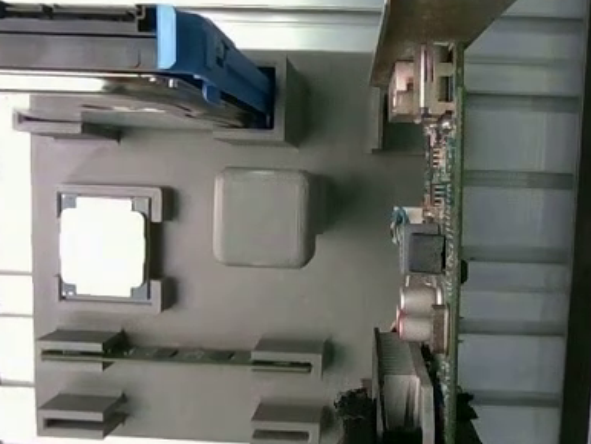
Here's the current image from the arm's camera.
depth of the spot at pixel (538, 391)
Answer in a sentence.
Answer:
The camera sees the spot at pixel (538, 391) at a depth of 30.8 cm.
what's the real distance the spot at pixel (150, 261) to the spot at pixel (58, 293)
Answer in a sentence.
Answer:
The 3D distance between the spot at pixel (150, 261) and the spot at pixel (58, 293) comes to 4.8 cm.
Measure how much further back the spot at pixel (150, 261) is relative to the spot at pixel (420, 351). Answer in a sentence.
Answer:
Subtracting the depth of the spot at pixel (420, 351) from that of the spot at pixel (150, 261) gives 18.4 cm.
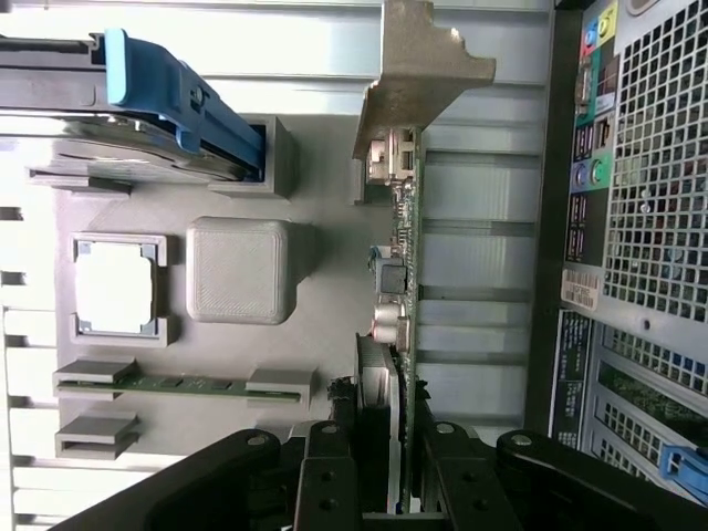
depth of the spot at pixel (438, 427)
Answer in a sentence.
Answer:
The camera sees the spot at pixel (438, 427) at a depth of 11.3 cm.
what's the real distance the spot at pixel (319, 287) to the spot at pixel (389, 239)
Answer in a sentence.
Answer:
The 3D distance between the spot at pixel (319, 287) and the spot at pixel (389, 239) comes to 5.0 cm.
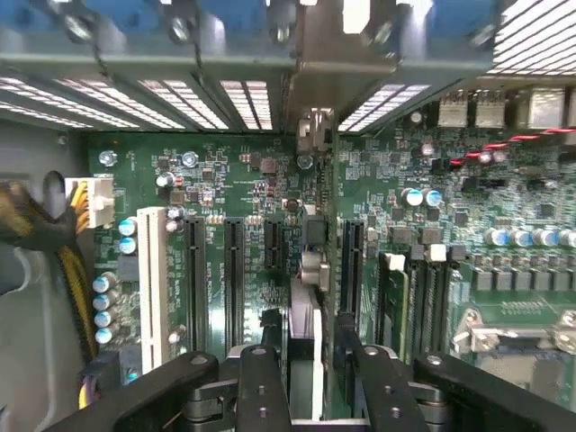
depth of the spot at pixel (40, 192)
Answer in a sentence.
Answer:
The camera sees the spot at pixel (40, 192) at a depth of 15.4 cm.
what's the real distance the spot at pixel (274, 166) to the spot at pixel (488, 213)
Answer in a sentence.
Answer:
The 3D distance between the spot at pixel (274, 166) and the spot at pixel (488, 213) comes to 11.5 cm.
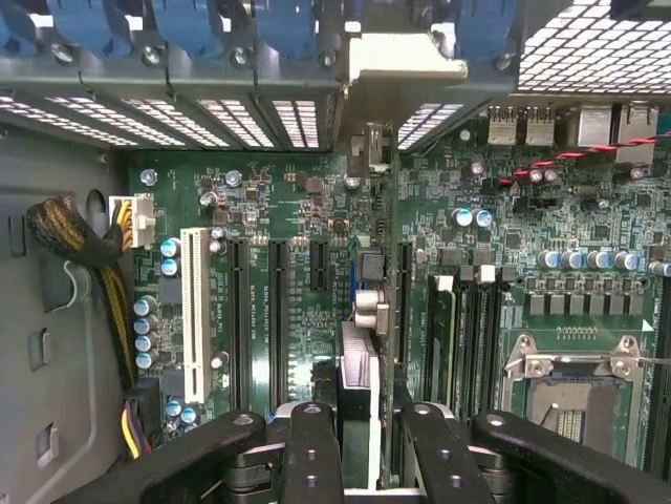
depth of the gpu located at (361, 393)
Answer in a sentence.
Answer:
The camera sees the gpu located at (361, 393) at a depth of 11.7 cm.
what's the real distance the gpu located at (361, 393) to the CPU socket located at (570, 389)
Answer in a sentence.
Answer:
The 3D distance between the gpu located at (361, 393) and the CPU socket located at (570, 389) comes to 15.7 cm.
